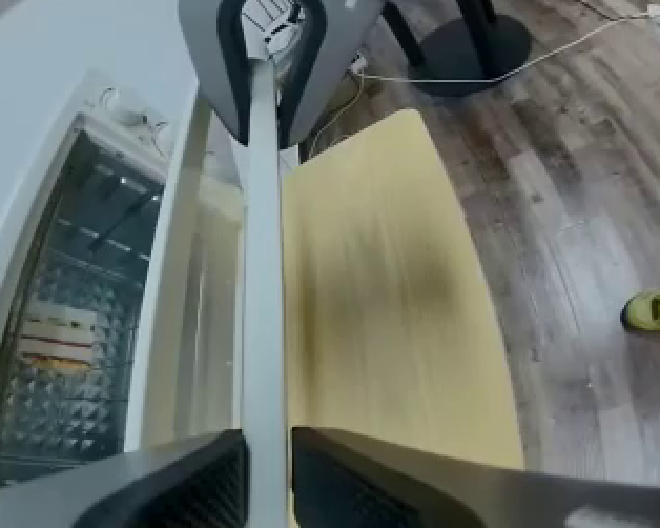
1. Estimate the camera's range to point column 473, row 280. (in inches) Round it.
10
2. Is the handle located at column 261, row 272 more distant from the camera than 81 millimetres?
yes
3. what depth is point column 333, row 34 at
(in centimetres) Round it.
15
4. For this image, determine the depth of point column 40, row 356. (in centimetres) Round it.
23
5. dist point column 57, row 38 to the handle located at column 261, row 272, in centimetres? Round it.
99
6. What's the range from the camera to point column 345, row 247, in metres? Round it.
0.33
